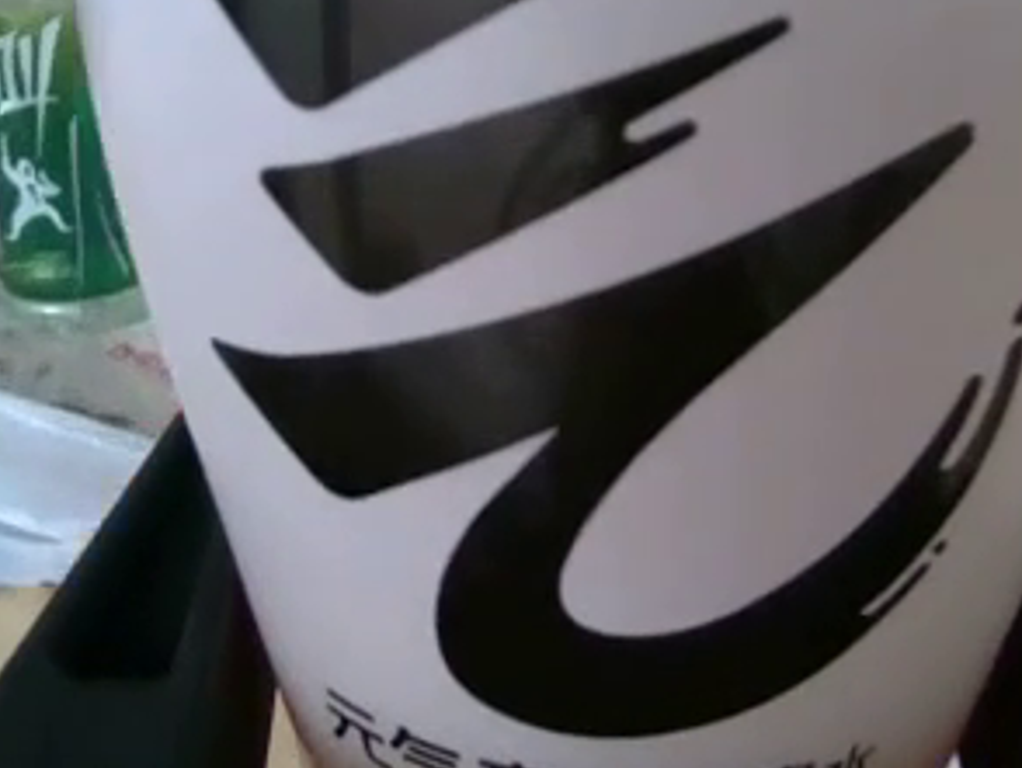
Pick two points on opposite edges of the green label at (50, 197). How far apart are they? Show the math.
True size ≈ 12.1 cm
Opposite edges: (13, 10), (71, 300)
Apparent size = √((71 − 13)² + (300 − 10)²) = 296 px
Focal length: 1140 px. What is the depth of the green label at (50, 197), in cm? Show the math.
Depth = focal length × true size / apparent size = 1140 × 12.1 / 296 = 46.6 cm
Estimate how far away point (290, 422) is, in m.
0.068
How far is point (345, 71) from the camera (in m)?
0.054
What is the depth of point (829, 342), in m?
0.059
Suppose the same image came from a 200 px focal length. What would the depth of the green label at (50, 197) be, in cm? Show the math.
Depth = focal length × true size / apparent size = 200 × 12.1 / 296 = 8.2 cm
